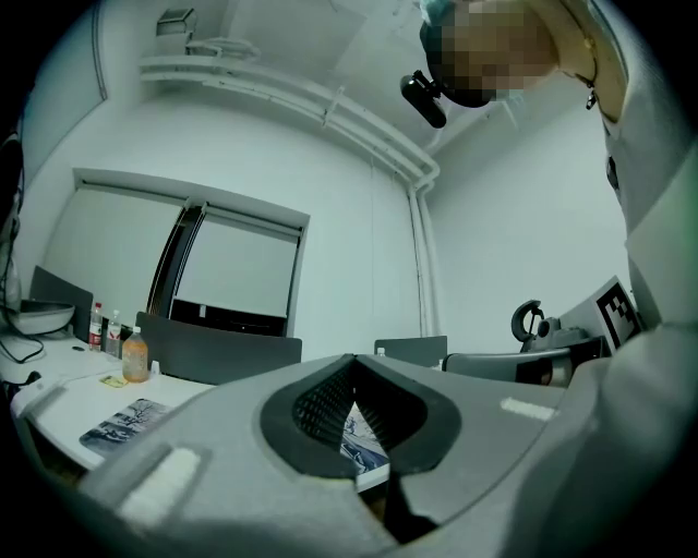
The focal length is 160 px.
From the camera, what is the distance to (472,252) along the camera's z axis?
1.28m

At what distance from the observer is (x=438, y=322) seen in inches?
51.58

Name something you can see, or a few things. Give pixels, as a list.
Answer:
- mat [119, 423]

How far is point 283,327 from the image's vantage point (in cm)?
96.4

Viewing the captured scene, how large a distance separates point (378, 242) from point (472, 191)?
119.8 cm

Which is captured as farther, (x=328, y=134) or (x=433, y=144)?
(x=433, y=144)

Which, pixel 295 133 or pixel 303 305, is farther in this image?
pixel 295 133

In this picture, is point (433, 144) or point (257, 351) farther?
point (433, 144)

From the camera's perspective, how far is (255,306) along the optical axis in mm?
899

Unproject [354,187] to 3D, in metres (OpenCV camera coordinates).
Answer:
(0.040, -0.761, 1.328)

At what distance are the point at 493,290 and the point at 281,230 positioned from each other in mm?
1672

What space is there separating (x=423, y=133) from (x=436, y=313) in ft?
7.69

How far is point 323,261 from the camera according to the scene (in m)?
1.00

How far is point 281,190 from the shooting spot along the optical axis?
95.6cm

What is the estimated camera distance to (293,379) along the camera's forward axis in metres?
0.07

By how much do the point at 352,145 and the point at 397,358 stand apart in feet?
6.45

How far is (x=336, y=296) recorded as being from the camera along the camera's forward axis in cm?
98.8

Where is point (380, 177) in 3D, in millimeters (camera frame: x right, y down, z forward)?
(317, -1057, 1596)
